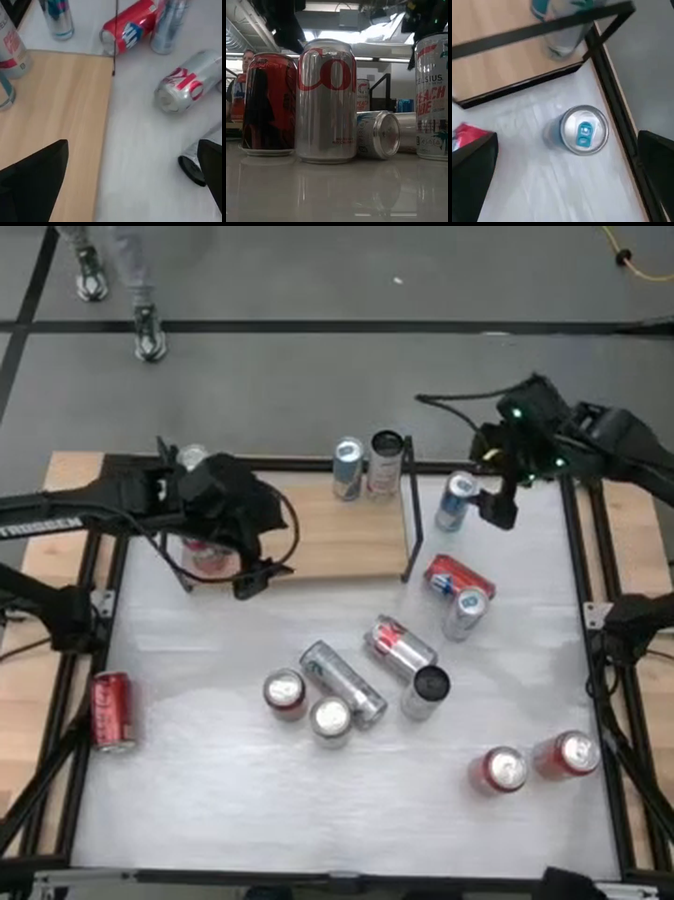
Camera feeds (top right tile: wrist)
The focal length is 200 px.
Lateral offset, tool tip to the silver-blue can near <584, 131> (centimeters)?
2.6 centimeters right
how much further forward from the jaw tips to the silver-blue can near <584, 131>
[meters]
~0.086 meters
